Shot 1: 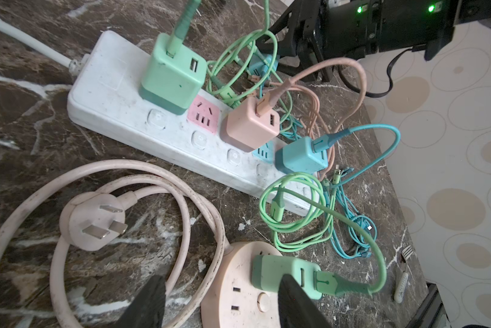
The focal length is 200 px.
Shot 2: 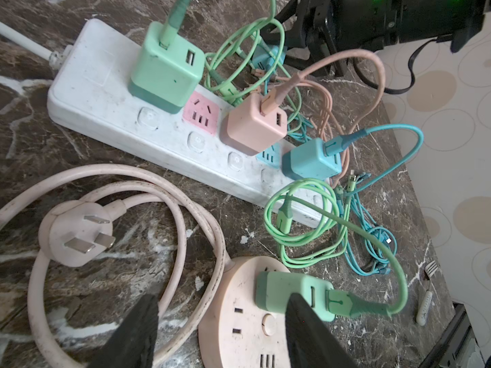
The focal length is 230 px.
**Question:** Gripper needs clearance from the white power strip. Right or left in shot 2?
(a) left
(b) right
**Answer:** b

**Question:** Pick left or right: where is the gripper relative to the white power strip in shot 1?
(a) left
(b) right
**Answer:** b

